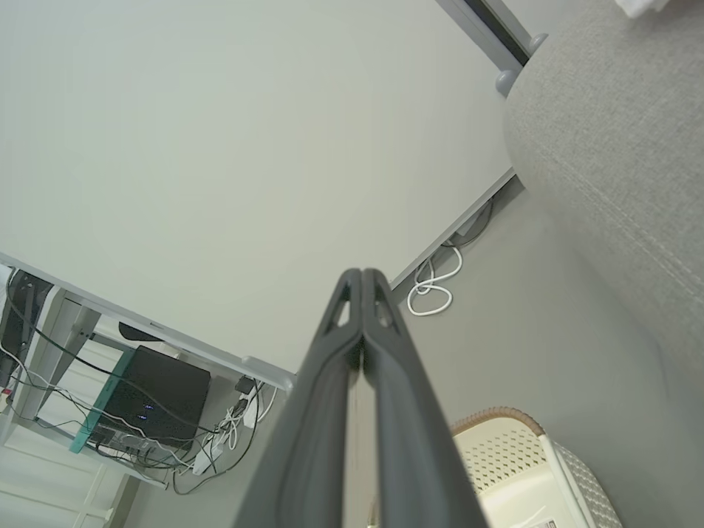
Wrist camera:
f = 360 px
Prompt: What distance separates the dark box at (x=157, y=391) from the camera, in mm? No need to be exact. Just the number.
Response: 2054

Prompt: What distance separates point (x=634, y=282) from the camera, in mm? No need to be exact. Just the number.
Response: 214

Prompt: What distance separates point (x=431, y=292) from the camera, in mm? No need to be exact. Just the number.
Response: 891

